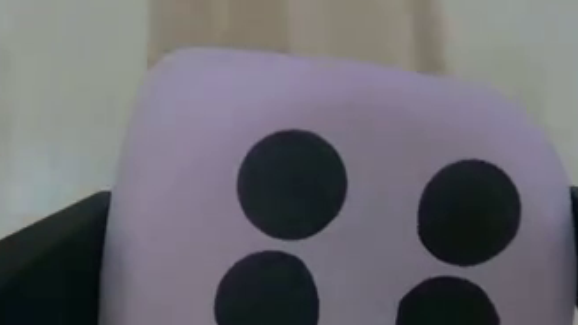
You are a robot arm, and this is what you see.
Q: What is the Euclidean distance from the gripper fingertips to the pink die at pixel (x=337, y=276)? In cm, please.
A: 2 centimetres
